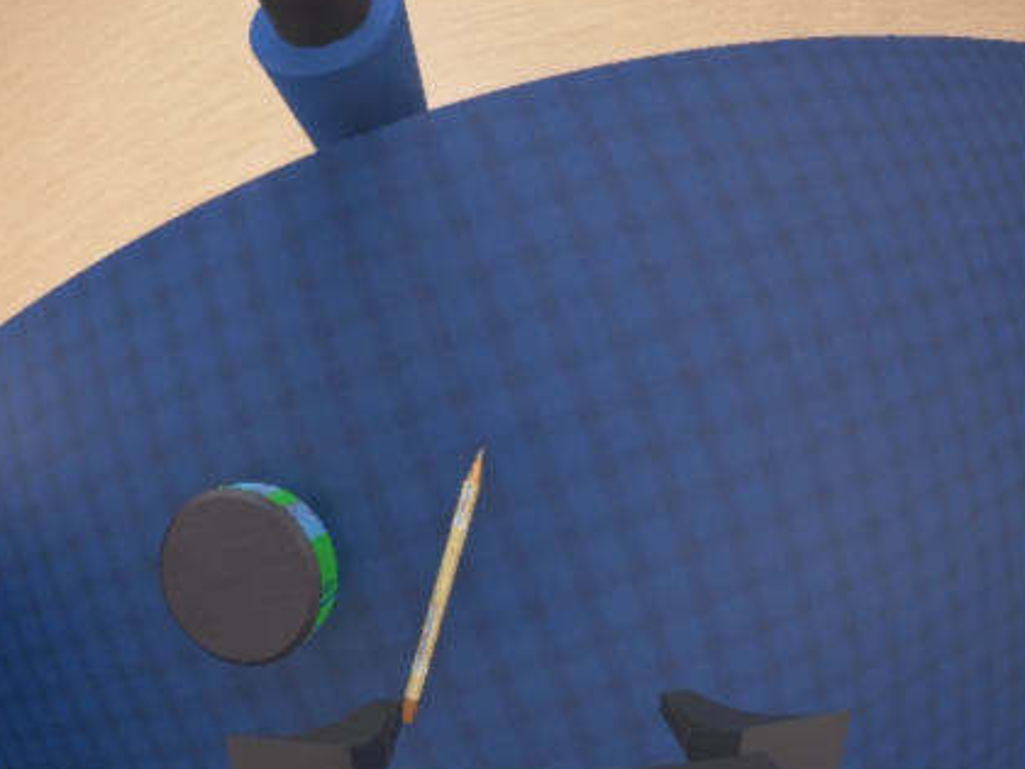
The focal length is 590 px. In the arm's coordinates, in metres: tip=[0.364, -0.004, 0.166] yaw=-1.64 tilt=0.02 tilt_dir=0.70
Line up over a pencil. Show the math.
Pencil: at (442, 589)
Spot straight below the gripper: (519, 593)
Offset right in the image ≈ -0.035 m
Offset up in the image ≈ 0.005 m
Image right, in the arm's axes = (cos(yaw), sin(yaw)) = (cos(-1.64), sin(-1.64)) = (-0.069, -0.998)
Image up, in the arm's axes = (-sin(yaw), cos(yaw)) = (0.998, -0.069)
Move = offset right * image right + offset up * image up = -0.035 * (-0.069, -0.998) + 0.005 * (0.998, -0.069) = (0.007, 0.035) m
New position = tip + move = (0.364, -0.004) + (0.007, 0.035) = (0.371, 0.031) m
Length of the move = sqrt(0.007^2 + 0.035^2) = 0.036 m
Lined up already (within 0.02 m)? 0.036 >= 0.02, so no
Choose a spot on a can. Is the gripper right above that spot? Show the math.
Can: at (247, 572)
Spot straight below the gripper: (519, 593)
Offset right in the image ≈ -0.121 m
Offset up in the image ≈ 0.018 m
Image right, in the arm's axes = (cos(yaw), sin(yaw)) = (cos(-1.64), sin(-1.64)) = (-0.069, -0.998)
Image up, in the arm's axes = (-sin(yaw), cos(yaw)) = (0.998, -0.069)
Move = offset right * image right + offset up * image up = -0.121 * (-0.069, -0.998) + 0.018 * (0.998, -0.069) = (0.026, 0.120) m
New position = tip + move = (0.364, -0.004) + (0.026, 0.120) = (0.390, 0.116) m
Length of the move = sqrt(0.026^2 + 0.120^2) = 0.123 m
Lined up (within 0.02 m)? 0.123 >= 0.02, so no
